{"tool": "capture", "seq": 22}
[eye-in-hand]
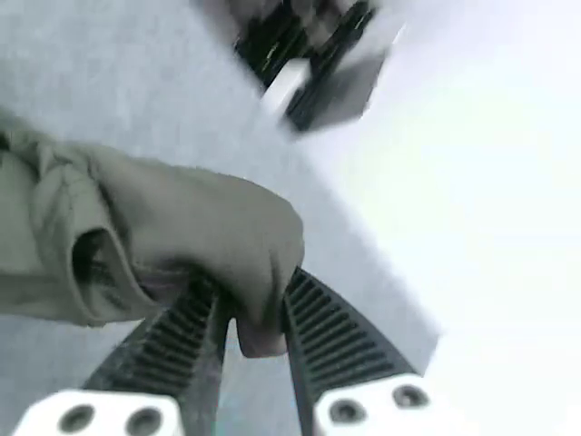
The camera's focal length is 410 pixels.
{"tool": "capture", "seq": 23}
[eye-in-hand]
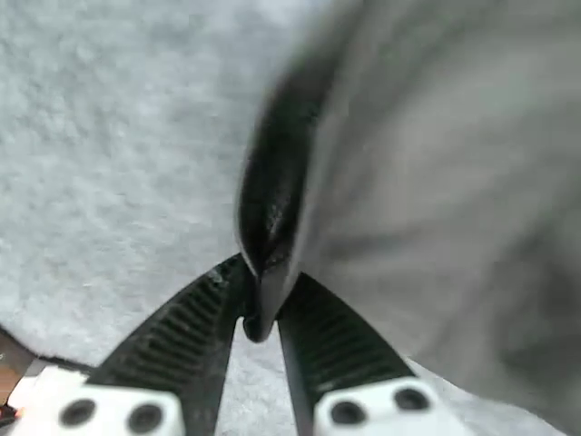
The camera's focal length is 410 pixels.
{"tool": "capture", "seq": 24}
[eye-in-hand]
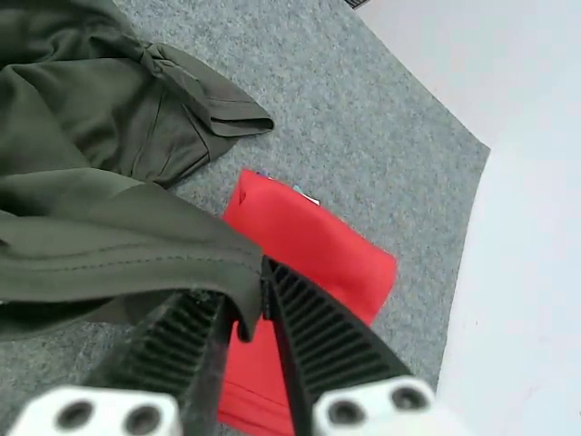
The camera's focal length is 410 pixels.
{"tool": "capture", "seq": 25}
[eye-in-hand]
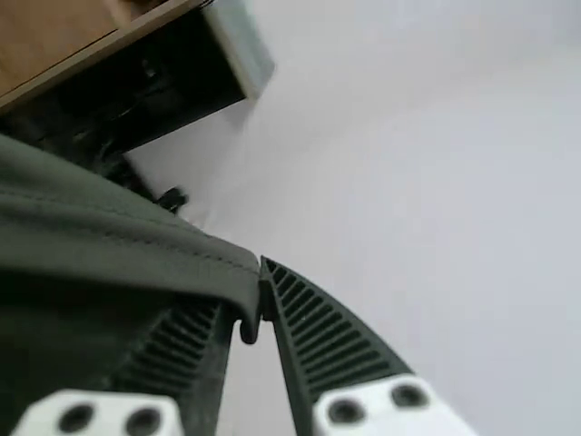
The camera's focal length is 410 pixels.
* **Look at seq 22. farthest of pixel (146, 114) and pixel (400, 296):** Pixel (400, 296)
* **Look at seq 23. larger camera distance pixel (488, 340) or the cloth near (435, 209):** Pixel (488, 340)
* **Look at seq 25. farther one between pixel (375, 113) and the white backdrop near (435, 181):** Pixel (375, 113)
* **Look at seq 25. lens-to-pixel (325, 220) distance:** 825 mm
